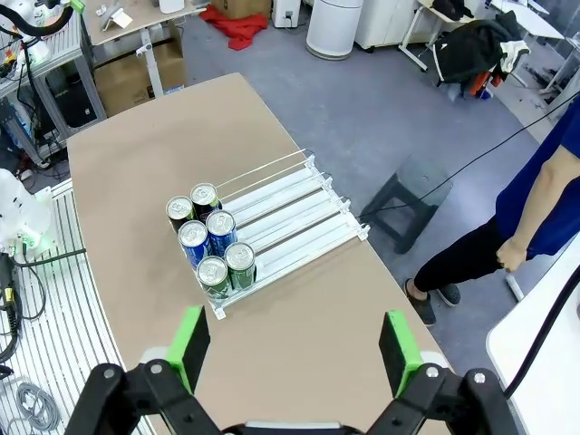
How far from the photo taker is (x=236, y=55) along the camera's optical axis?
7.821 ft

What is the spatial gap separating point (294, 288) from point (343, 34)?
222.6 centimetres

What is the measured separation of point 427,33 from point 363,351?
10.079ft

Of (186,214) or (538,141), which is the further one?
(538,141)

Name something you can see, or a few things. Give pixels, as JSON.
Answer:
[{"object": "grey stool", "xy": [399, 205]}]

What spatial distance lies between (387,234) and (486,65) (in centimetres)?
155.6

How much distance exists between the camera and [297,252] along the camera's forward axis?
0.703 meters

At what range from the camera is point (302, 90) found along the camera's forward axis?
2.233 meters

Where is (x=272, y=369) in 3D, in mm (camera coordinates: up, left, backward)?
(-279, 33, -588)

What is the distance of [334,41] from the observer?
223.3cm

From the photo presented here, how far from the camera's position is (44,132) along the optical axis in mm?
1587

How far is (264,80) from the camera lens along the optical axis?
225.1 centimetres

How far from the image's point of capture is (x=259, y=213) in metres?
0.741

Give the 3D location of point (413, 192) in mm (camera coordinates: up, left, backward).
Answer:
(147, -564, -1404)

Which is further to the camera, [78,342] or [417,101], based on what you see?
[417,101]

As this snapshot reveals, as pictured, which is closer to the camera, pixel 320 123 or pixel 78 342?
pixel 78 342

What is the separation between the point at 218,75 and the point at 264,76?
34.3 cm

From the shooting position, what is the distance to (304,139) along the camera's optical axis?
6.645 ft
